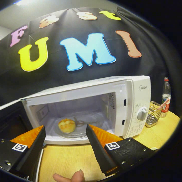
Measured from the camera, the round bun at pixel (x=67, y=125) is 26.2 cm away.
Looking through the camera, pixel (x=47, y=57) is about 49.7 cm away.
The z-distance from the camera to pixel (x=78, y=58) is 51.5 cm.
